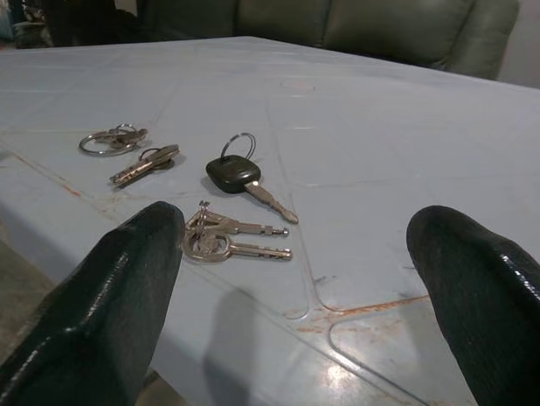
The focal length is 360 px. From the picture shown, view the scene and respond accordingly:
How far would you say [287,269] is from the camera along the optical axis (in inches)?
6.84

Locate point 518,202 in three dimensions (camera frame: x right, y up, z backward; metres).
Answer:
(0.179, 0.000, -0.254)

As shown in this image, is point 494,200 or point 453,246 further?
point 494,200

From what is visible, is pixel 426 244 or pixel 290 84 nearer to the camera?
pixel 426 244

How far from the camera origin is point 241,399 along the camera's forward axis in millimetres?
123

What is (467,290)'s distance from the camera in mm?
76

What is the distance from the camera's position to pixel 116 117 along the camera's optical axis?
0.33 metres

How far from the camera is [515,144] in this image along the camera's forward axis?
0.37 metres

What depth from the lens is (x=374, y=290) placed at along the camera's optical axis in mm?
166

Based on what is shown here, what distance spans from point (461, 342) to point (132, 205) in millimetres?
184

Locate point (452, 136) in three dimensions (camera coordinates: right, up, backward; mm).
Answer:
(193, 71, -374)

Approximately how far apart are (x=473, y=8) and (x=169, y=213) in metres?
1.56

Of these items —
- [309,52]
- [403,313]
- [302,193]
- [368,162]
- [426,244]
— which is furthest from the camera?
[309,52]

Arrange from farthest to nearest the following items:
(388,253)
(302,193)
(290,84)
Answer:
(290,84) → (302,193) → (388,253)

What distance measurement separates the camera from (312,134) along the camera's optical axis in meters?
0.34

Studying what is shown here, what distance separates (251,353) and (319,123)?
10.94 inches

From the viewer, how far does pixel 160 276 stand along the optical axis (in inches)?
3.31

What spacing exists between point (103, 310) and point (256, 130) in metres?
0.28

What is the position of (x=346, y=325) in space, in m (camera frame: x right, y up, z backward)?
(0.032, -0.050, -0.147)

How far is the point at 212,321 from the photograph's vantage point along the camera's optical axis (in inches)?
5.65

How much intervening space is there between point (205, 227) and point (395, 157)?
19.1cm

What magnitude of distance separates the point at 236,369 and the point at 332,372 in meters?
0.04
